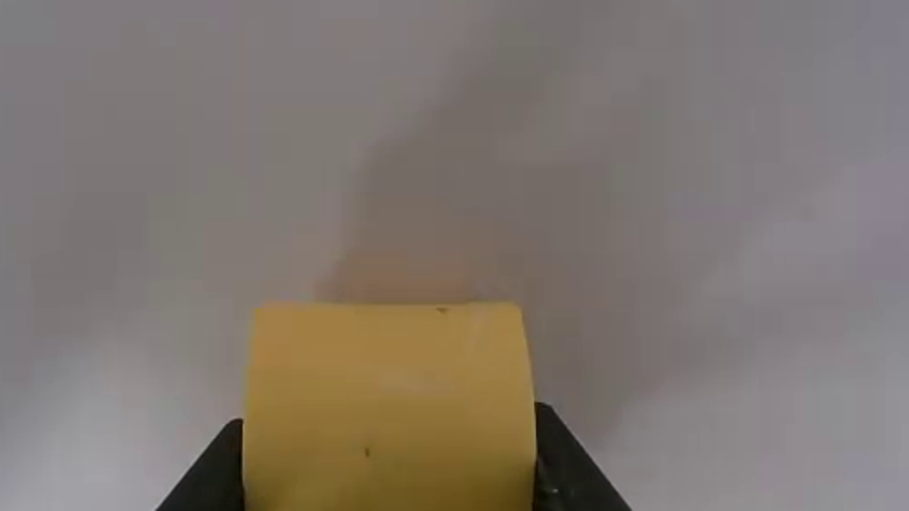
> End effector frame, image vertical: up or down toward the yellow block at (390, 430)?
It has to go up to point at the yellow block at (390, 430).
